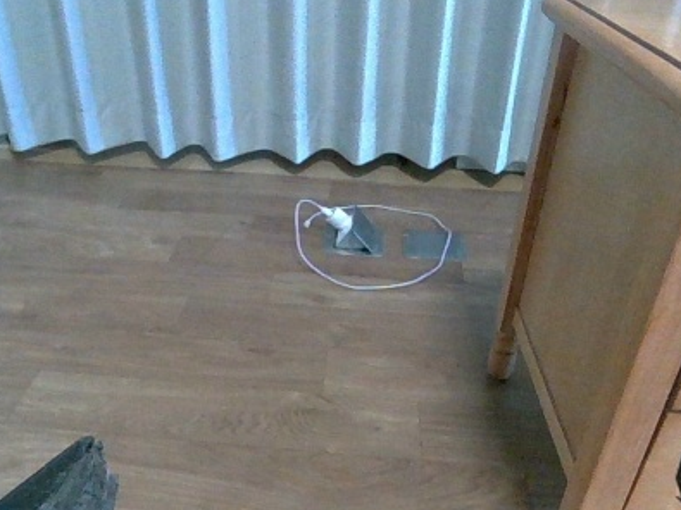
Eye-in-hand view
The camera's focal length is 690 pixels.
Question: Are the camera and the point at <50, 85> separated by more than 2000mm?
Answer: no

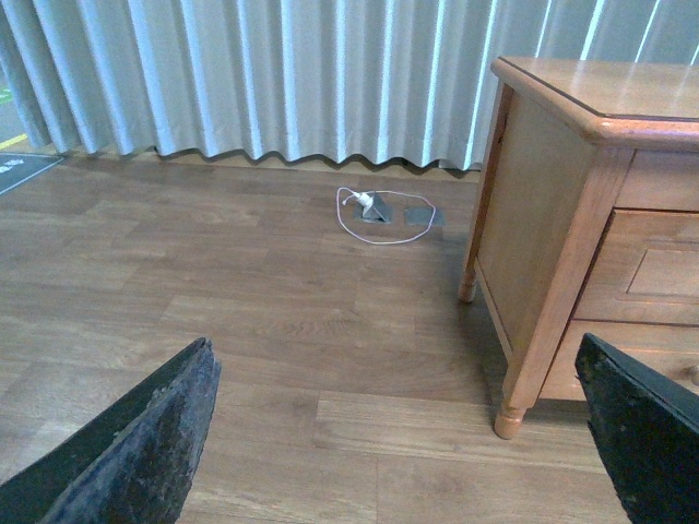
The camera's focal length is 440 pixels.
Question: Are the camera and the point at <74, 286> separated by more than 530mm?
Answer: yes

